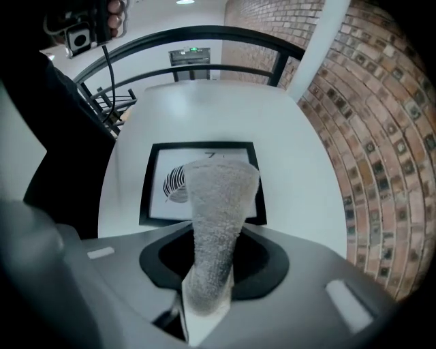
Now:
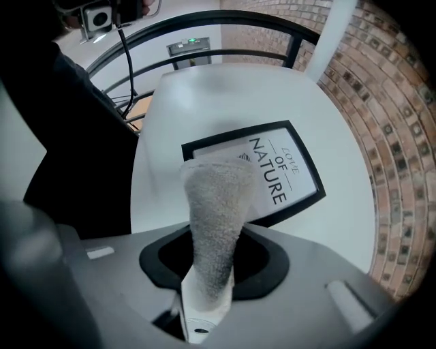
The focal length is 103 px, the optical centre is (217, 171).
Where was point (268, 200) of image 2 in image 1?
hidden
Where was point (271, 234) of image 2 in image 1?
on the gripper
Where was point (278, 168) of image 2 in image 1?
hidden
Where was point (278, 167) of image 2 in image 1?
hidden
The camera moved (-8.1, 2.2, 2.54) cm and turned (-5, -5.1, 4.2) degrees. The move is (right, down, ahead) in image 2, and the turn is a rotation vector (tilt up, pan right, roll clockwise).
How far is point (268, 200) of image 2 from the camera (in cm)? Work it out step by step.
Match in image 1: hidden, so can't triangulate
Estimated depth ≈ 13.3 cm
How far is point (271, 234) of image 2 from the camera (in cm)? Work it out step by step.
Match in image 1: it moves with the camera, so can't triangulate
Estimated depth ≈ 7.0 cm
